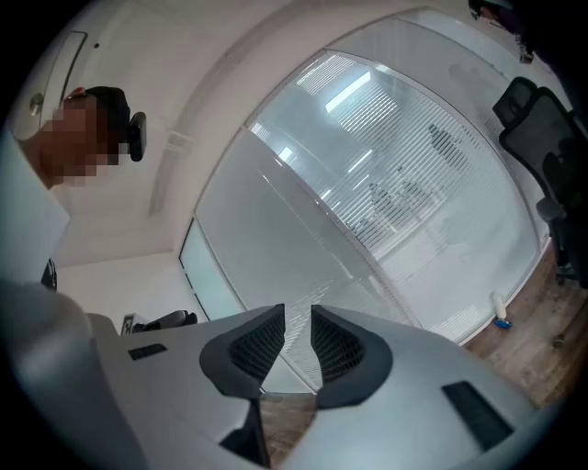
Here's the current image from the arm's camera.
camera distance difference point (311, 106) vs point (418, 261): 16.5 cm
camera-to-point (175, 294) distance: 143.2 cm
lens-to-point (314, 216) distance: 79.9 cm
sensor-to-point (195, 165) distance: 134.0 cm
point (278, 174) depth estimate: 87.9 cm
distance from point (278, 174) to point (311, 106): 53.1 cm
